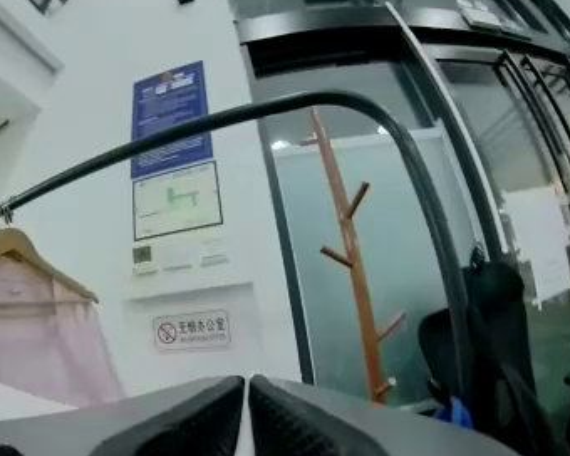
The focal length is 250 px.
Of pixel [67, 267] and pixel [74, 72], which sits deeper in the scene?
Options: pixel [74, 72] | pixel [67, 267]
pixel [74, 72]

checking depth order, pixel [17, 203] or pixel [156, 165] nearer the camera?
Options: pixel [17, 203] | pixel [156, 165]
pixel [17, 203]

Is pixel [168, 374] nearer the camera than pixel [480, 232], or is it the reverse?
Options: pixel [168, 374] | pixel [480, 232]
pixel [168, 374]

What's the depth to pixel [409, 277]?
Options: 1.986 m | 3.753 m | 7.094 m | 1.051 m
1.051 m

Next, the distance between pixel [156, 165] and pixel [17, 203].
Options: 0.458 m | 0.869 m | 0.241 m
0.458 m

